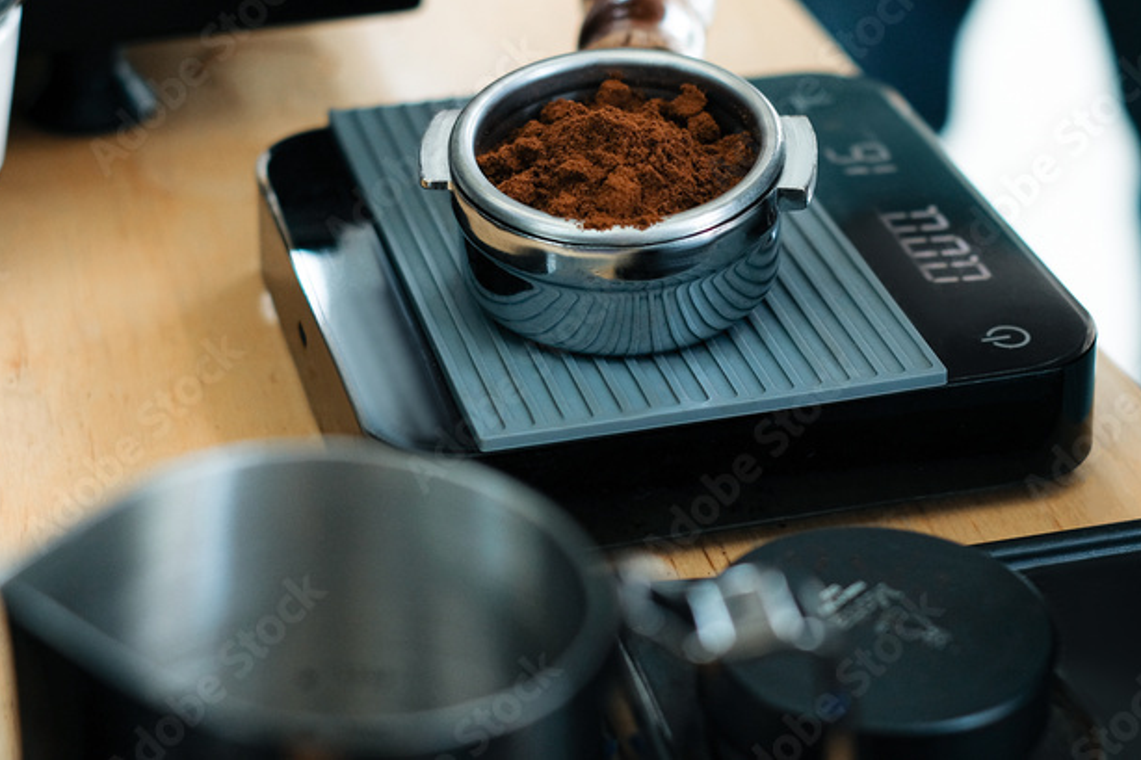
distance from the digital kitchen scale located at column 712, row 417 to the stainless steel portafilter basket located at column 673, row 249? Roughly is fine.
approx. 4 cm
